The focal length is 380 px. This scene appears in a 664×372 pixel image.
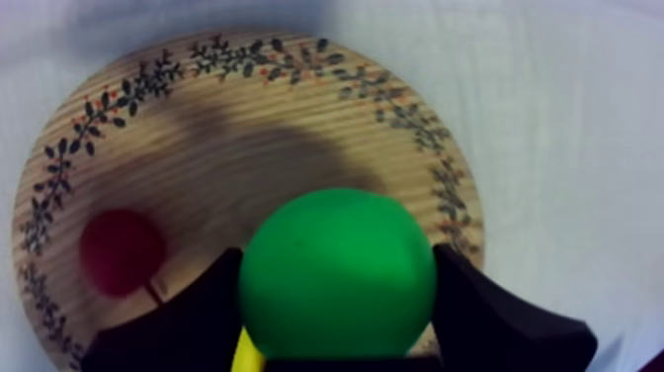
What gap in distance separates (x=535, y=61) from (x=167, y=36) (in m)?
0.25

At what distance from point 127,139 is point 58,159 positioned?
0.05 meters

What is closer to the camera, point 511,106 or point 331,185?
point 331,185

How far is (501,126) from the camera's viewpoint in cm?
25.2

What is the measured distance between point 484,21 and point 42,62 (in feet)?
0.96

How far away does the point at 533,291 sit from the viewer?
295 mm

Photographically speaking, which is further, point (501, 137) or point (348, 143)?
point (501, 137)

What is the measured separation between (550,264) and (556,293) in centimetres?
3.8

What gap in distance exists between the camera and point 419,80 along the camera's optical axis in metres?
0.23

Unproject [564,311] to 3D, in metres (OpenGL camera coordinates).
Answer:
(0.232, -0.122, -0.314)

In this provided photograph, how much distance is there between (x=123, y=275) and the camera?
0.563 ft

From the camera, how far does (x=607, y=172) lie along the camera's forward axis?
0.29m

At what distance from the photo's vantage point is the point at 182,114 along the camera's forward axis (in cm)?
19.6

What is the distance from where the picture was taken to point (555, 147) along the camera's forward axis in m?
0.27

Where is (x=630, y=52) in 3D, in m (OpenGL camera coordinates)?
(0.293, 0.133, -0.270)

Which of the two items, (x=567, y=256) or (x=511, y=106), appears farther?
(x=567, y=256)

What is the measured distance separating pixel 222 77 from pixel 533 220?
0.821ft

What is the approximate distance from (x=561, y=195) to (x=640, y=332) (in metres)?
0.33

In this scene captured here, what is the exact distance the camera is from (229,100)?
20.1cm

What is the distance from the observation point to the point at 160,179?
8.04 inches

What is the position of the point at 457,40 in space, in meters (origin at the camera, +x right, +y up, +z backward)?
(0.084, 0.099, -0.231)

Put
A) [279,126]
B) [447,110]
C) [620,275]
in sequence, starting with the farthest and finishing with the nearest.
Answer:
[620,275] > [447,110] > [279,126]

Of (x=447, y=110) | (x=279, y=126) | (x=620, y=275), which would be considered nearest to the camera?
(x=279, y=126)
